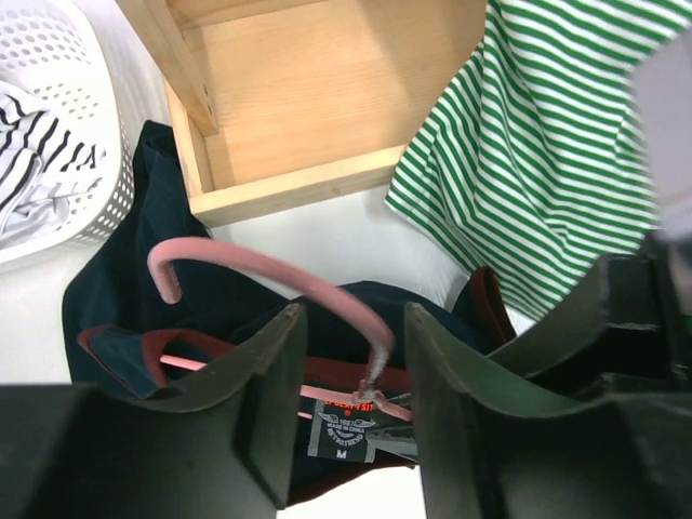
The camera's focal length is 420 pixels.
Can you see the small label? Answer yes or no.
yes

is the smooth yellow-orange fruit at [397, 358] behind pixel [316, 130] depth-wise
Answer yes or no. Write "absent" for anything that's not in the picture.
absent

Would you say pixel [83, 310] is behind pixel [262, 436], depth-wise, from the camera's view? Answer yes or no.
yes

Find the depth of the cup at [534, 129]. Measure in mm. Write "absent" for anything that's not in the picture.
absent

